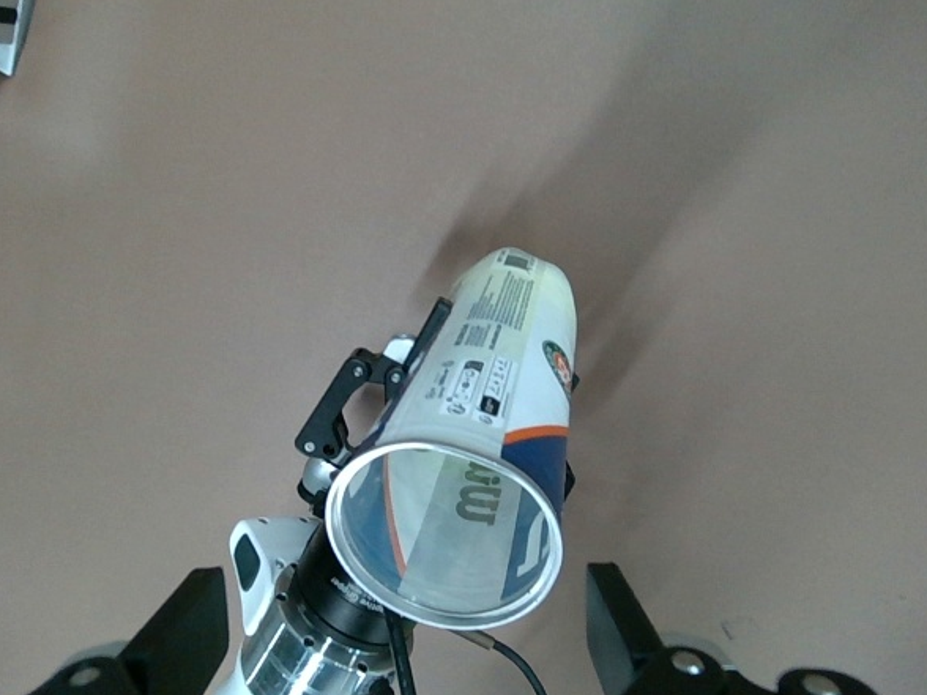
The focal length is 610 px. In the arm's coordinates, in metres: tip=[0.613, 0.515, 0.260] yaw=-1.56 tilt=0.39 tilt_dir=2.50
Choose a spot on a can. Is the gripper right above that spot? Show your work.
Can: pixel (470, 423)
Where the gripper would land: (523, 287)
Gap right in the image ≈ 0.010 m (measured in the arm's xy plane; from this camera angle, the point appears left of the landing spot)
Gap up in the image ≈ 0.030 m (measured in the arm's xy plane; from this camera angle, the point appears below the landing spot)
Image right, in the arm's axes = (cos(yaw), sin(yaw)) = (cos(-1.56), sin(-1.56)) = (0.011, -1.000)
Image up, in the arm's axes = (-sin(yaw), cos(yaw)) = (1.000, 0.011)
Move = gap right · image right + gap up · image up = 0.010 · (0.011, -1.000) + 0.030 · (1.000, 0.011) = (0.030, -0.010) m
New position = tip + move = (0.613, 0.515) + (0.030, -0.010) = (0.643, 0.505) m
Distance to move = √(0.030² + (-0.010)²) = 0.032 m
Lined up (within 0.02 m)? 0.032 ≥ 0.02, so no
